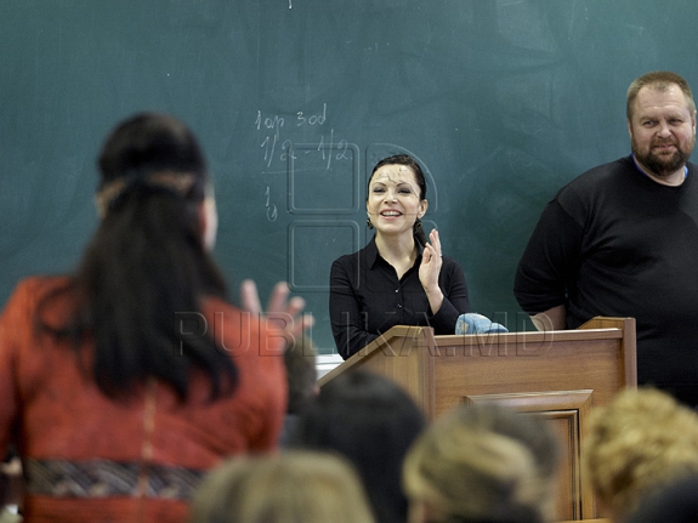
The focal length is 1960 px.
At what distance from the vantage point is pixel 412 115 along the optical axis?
8753 mm

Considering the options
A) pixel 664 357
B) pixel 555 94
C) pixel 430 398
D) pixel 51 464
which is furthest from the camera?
pixel 555 94

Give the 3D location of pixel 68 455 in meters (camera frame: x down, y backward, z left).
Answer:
(0.31, -3.11, 0.45)

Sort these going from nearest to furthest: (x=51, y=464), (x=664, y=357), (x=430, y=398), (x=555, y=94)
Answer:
(x=51, y=464), (x=430, y=398), (x=664, y=357), (x=555, y=94)

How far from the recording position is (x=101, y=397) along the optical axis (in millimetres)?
3086

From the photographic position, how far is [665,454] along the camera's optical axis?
10.7 feet

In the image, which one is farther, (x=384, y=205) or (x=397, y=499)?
(x=384, y=205)

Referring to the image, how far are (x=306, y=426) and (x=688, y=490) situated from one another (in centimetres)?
76

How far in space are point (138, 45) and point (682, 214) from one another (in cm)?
235

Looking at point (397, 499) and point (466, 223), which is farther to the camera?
point (466, 223)

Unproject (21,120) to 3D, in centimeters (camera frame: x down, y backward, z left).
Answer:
(-57, -792, 133)

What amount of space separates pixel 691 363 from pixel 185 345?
4.76 m

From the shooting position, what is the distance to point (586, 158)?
30.1 ft

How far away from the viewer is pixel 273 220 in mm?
8470

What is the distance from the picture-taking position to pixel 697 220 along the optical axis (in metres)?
7.89

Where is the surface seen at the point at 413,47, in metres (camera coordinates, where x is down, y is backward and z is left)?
(-0.95, -8.74, -0.29)

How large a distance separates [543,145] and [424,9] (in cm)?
89

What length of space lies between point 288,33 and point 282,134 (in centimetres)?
44

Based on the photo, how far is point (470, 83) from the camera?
8.89m

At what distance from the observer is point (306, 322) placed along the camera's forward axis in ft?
13.2

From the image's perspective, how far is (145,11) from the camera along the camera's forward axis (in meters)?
8.14

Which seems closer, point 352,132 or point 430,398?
point 430,398

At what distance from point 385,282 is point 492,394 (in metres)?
1.94
